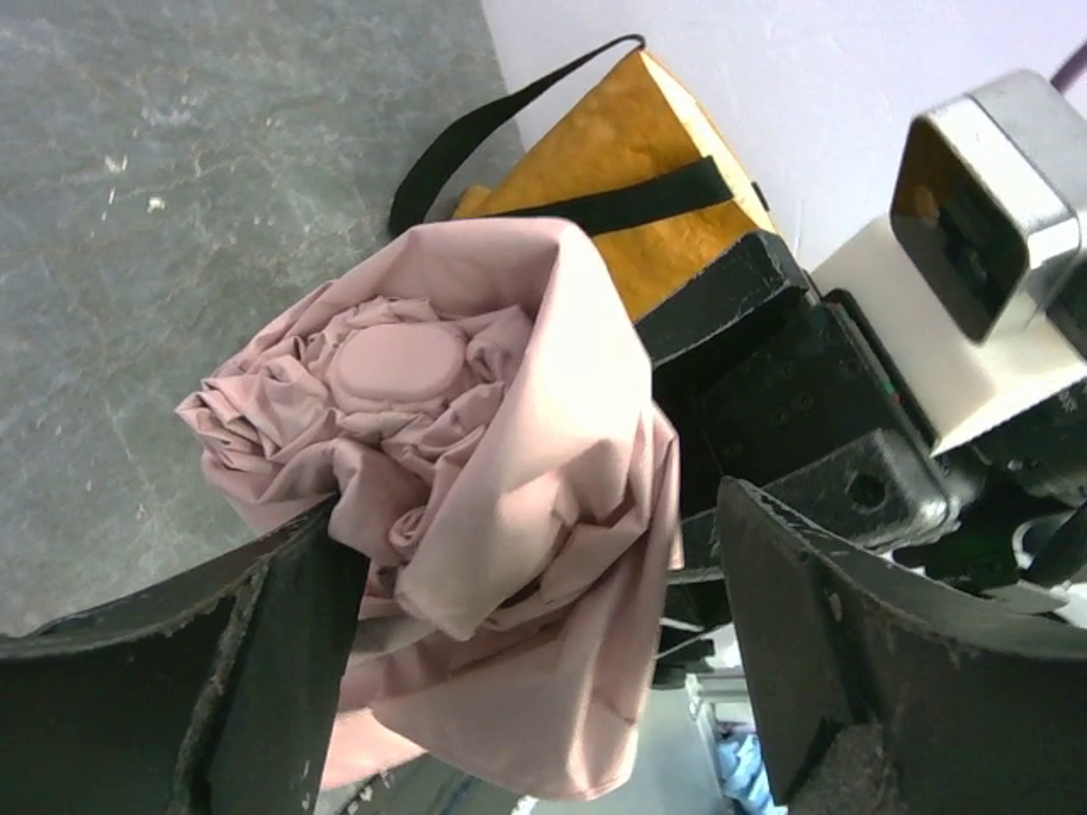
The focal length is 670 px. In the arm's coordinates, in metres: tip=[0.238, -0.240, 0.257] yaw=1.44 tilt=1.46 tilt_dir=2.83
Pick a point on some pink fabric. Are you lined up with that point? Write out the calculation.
Pink fabric: pixel (459, 386)
Going straight down, the gripper lands at: (11, 615)
Offset right in the picture: about -0.045 m, ignoring height (the point only appears right of the landing spot because of the viewpoint)
Offset up in the picture: about 0.002 m
Picture right, in the arm's axes = (cos(yaw), sin(yaw)) = (cos(1.44), sin(1.44)) = (0.130, 0.991)
Picture up, in the arm's axes = (-sin(yaw), cos(yaw)) = (-0.991, 0.130)
Move = offset right * picture right + offset up * picture up = -0.045 * (0.130, 0.991) + 0.002 * (-0.991, 0.130) = (-0.008, -0.044) m
Goal = tip + move = (0.238, -0.240) + (-0.008, -0.044) = (0.230, -0.284) m
Length of the move = sqrt((-0.008)^2 + (-0.044)^2) = 0.045 m
Lined up (within 0.02 m)? 0.045 >= 0.02, so no
